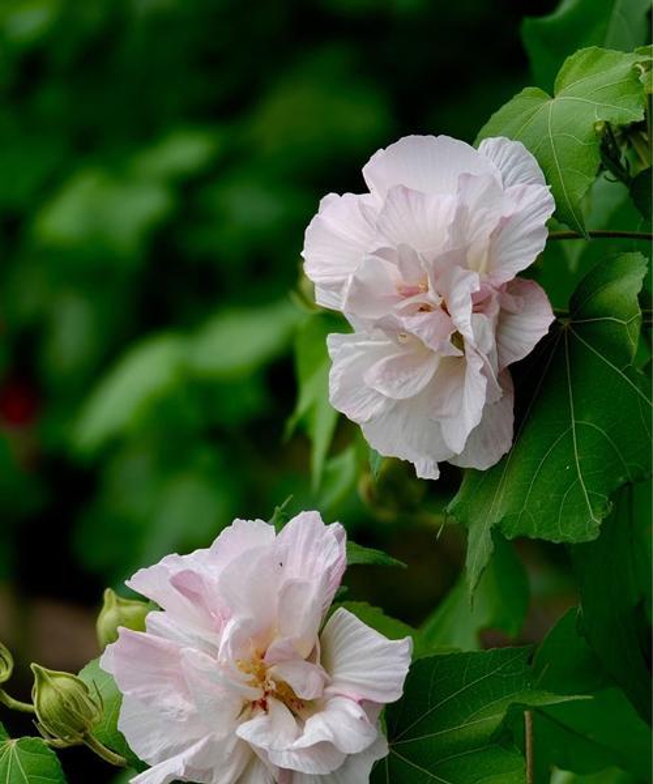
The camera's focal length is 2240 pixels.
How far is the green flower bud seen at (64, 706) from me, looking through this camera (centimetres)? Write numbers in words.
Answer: sixty-nine centimetres
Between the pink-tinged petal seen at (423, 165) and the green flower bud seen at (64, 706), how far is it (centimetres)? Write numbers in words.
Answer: twenty centimetres
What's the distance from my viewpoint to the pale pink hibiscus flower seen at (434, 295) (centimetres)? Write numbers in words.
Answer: sixty-eight centimetres
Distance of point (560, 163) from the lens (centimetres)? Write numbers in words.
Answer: seventy-one centimetres
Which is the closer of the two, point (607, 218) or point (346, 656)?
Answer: point (346, 656)
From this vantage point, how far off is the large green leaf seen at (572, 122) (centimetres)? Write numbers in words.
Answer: seventy-one centimetres
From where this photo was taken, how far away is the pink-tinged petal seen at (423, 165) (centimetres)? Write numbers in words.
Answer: sixty-nine centimetres
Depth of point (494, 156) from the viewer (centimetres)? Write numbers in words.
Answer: seventy centimetres
